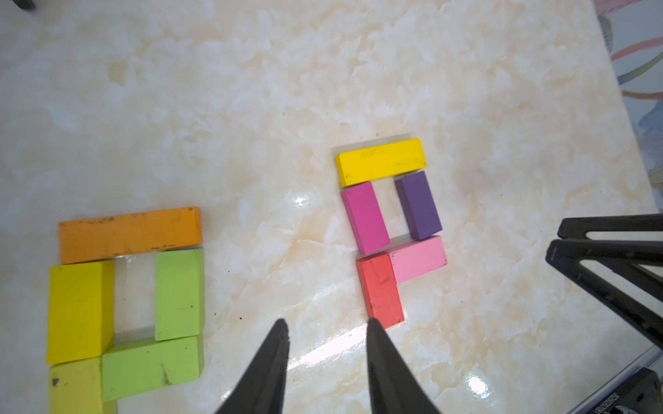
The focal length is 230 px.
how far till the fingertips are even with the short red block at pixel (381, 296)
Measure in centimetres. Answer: 9.1cm
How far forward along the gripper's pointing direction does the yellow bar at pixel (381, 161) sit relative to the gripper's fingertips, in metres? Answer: 0.155m
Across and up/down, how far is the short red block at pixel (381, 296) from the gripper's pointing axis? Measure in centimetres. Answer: right: 4.8cm / down: 8.1cm
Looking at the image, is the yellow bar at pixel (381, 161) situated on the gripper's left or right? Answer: right
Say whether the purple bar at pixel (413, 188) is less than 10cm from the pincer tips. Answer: no
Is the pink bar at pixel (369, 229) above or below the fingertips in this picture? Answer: above
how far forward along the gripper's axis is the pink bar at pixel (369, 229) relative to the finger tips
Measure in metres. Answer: 0.120m
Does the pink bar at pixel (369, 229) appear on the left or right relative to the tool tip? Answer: right
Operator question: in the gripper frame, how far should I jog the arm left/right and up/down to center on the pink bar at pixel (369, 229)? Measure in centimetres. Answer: right: 3.9cm / down: 3.1cm
